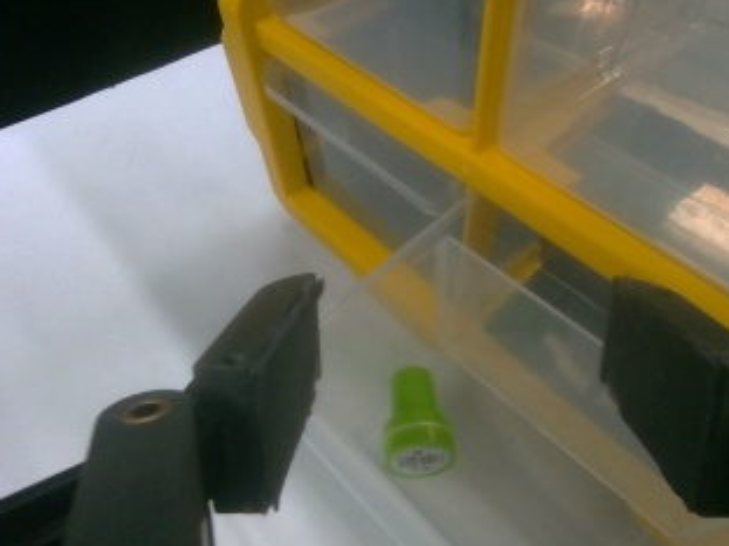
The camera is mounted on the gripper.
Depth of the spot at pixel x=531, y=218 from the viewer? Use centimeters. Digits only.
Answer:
14.9
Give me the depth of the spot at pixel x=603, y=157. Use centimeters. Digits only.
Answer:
12.8
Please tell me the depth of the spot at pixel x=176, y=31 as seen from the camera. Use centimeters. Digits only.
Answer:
43.1
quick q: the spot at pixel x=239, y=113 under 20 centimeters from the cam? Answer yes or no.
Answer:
No.
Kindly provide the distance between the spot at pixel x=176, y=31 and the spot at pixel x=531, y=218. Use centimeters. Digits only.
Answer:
39.2
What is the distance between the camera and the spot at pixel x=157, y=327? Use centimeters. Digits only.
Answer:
27.2
